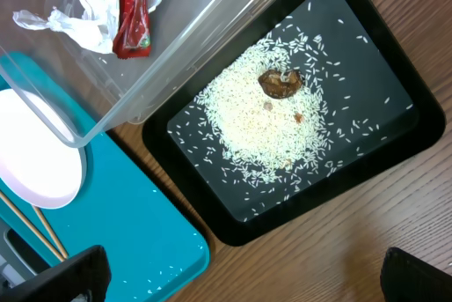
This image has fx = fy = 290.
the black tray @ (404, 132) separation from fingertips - 262 millimetres.
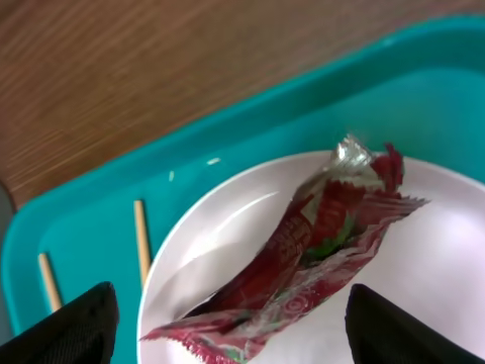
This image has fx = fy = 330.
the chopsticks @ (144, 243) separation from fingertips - 99 millimetres.
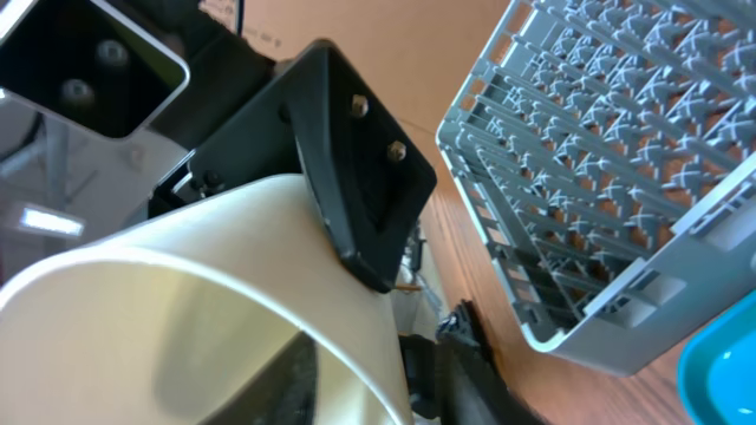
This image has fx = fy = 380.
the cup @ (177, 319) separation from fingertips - 60 millimetres.
